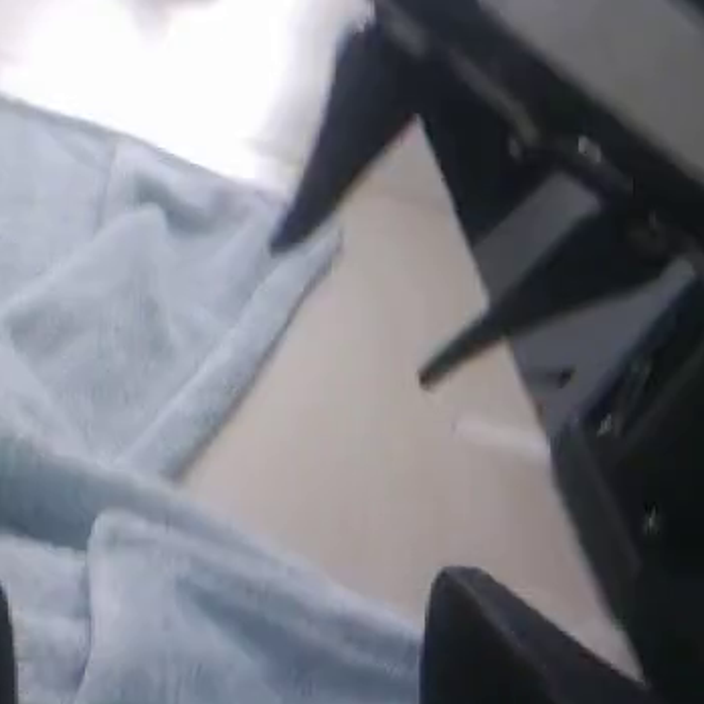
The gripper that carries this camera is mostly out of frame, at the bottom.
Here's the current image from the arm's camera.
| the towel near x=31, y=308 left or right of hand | left |
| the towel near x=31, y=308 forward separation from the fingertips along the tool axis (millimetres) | 358 |
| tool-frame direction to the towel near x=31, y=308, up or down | down |
